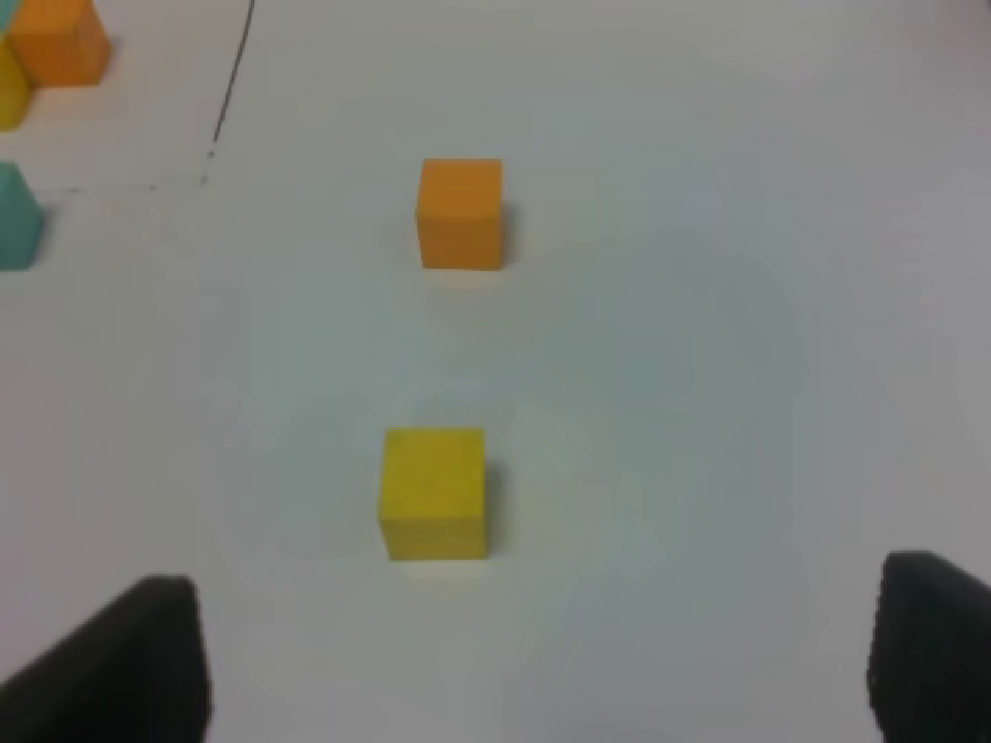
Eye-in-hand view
To fit around the yellow cube at x=435, y=491, the fingers should spread 0.04 m.
The actual distance between the orange cube at x=460, y=212 and the teal cube at x=14, y=215 is close to 0.21 m.
The real width of the orange cube at x=460, y=212 is roughly 0.04 m.
